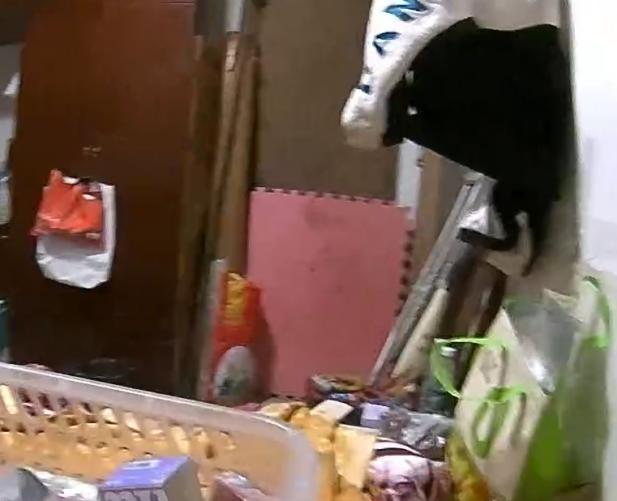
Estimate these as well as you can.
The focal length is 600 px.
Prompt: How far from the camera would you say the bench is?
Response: No bench in view.

Prompt: does the purple box exceed 2 ft in distance from the camera
Response: No.

Prompt: What's the distance to the spot at (217, 53) from the camera position?
Response: 8.8 ft.

